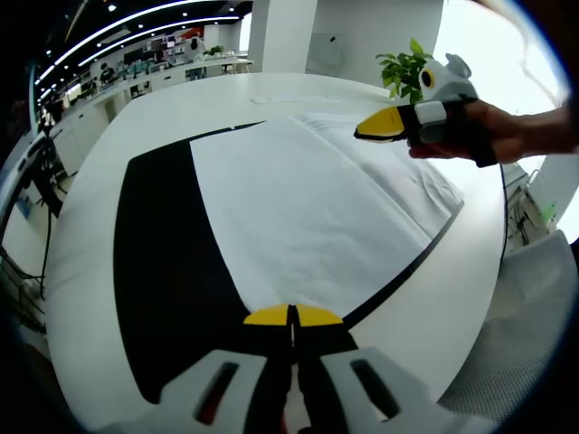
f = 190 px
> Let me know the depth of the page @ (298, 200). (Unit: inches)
approx. 7.2in
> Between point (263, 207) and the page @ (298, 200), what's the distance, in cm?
approx. 3.5cm
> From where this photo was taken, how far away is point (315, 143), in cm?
approx. 25.7cm
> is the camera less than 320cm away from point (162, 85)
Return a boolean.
true
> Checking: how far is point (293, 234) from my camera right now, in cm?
approx. 15.8cm
